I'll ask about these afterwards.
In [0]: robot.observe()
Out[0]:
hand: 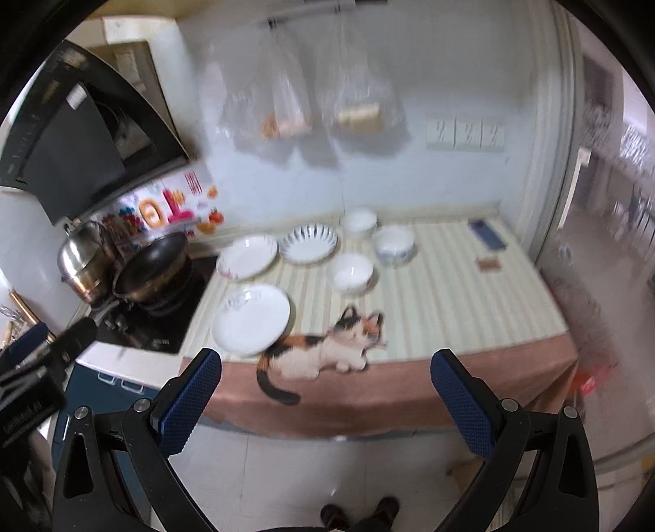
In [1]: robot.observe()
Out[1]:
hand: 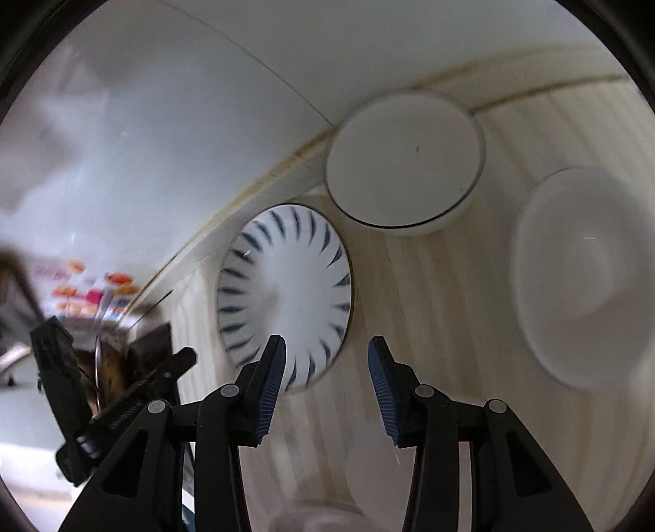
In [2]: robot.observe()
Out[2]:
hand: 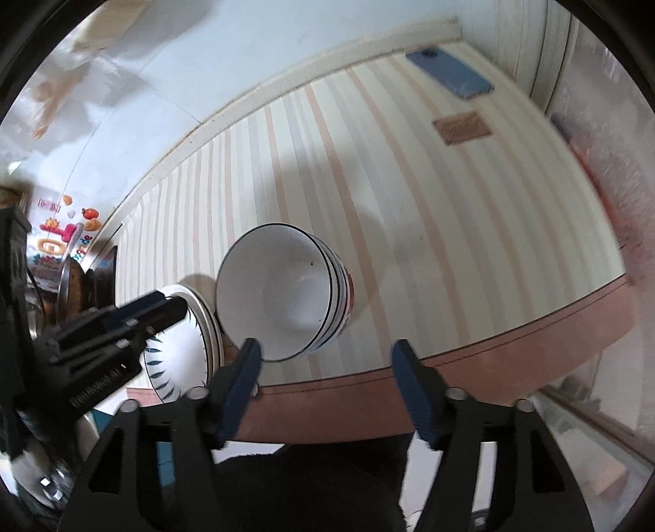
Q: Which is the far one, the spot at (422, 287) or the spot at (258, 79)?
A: spot at (258, 79)
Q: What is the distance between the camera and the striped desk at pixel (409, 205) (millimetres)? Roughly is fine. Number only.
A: 268
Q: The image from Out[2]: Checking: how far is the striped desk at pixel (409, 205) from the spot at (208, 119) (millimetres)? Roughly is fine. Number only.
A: 420
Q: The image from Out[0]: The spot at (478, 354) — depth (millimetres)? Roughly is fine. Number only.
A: 437
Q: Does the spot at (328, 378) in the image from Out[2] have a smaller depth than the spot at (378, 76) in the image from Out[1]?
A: No.
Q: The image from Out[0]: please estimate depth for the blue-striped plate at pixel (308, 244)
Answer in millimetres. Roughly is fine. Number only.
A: 796
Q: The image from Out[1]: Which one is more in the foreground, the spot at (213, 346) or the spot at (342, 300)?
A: spot at (342, 300)
